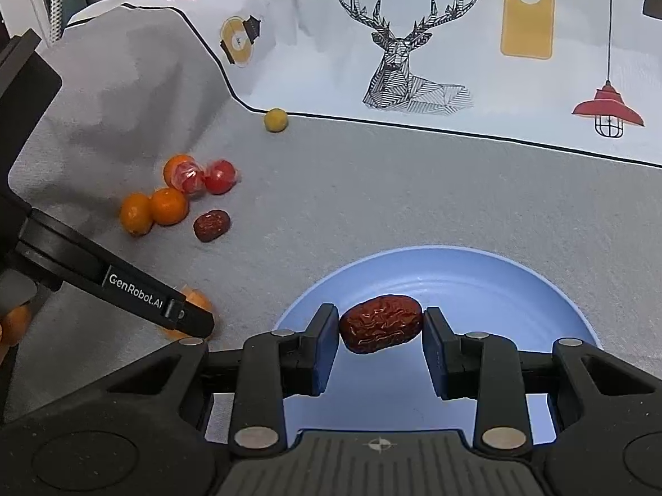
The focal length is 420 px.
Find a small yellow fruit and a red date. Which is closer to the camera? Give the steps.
Small yellow fruit: at (277, 118), depth ≈ 43.2 cm
Red date: at (386, 321), depth ≈ 14.1 cm
Compare the depths: 14.1 < 43.2
Closer to the camera: red date
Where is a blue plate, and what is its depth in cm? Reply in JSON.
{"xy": [383, 390], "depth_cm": 22.7}
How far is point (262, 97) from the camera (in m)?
0.491
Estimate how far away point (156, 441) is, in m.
0.051
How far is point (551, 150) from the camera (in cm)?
37.4
